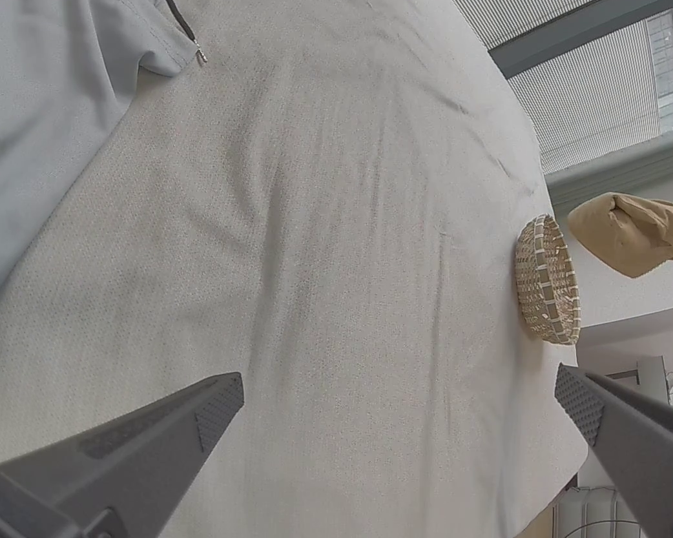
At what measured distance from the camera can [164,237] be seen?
191mm

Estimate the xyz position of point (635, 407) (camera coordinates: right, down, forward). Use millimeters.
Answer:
(62, 33, 53)

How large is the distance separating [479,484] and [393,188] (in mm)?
384

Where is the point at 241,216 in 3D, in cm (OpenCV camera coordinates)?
(-6.7, -3.5, 23.0)

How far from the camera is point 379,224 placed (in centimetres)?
33.6

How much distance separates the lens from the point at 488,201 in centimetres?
57.4

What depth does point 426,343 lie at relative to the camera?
355 millimetres

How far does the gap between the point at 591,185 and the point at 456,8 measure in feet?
4.334

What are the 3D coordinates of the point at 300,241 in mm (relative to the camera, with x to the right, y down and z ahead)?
(-28, -21, 263)

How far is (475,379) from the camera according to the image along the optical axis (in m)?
0.407

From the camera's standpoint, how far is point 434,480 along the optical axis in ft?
1.038

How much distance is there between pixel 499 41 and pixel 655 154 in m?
1.074

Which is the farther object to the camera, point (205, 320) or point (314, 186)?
point (314, 186)

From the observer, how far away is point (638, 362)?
157.5 centimetres

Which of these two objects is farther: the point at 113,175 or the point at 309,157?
the point at 309,157

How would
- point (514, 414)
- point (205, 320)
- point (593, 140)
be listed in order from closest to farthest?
1. point (205, 320)
2. point (514, 414)
3. point (593, 140)

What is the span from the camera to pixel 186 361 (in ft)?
0.617

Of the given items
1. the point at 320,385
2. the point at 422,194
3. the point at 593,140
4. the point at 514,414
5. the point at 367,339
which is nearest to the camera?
the point at 320,385

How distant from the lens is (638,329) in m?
1.557

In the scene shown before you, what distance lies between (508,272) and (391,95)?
386 millimetres

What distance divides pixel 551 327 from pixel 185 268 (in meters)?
0.584

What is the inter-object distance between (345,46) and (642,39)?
1.490m
